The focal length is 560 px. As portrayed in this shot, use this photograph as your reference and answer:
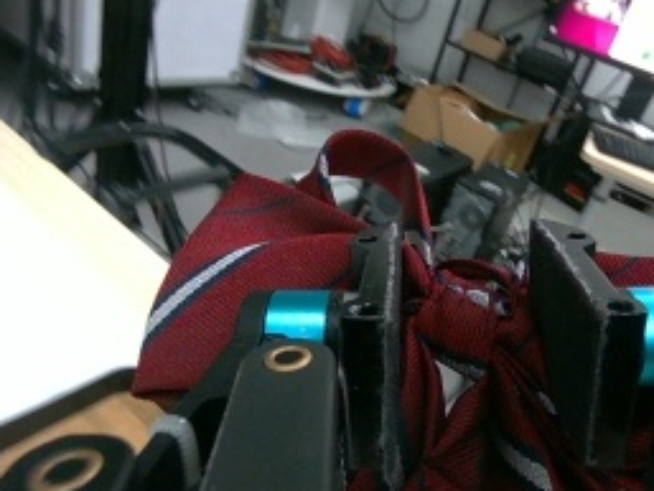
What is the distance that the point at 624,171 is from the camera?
1.110 m

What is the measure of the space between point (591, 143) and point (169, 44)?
5.383 ft

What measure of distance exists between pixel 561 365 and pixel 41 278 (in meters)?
0.429

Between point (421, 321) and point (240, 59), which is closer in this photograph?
point (421, 321)

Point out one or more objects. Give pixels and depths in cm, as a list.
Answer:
- dark red striped necktie [469, 326]: 10.8 cm

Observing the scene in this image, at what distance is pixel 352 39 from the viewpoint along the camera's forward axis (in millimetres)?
3093

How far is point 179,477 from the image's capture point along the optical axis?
0.066m

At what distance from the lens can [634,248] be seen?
1559 millimetres

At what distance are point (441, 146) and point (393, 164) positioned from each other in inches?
63.30

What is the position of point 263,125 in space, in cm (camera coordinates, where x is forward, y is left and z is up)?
(241.4, 25.9, 50.7)

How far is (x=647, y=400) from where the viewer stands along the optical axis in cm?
7.0

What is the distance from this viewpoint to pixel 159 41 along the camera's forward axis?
7.082ft

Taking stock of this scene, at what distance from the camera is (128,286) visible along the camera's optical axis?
1.487ft

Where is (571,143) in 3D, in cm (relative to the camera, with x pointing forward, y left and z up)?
(250.9, -116.7, 48.9)

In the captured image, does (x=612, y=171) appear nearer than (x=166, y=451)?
No

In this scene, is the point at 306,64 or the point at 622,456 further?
the point at 306,64

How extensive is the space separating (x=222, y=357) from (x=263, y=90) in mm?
2796

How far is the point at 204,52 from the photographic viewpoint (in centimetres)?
232.0
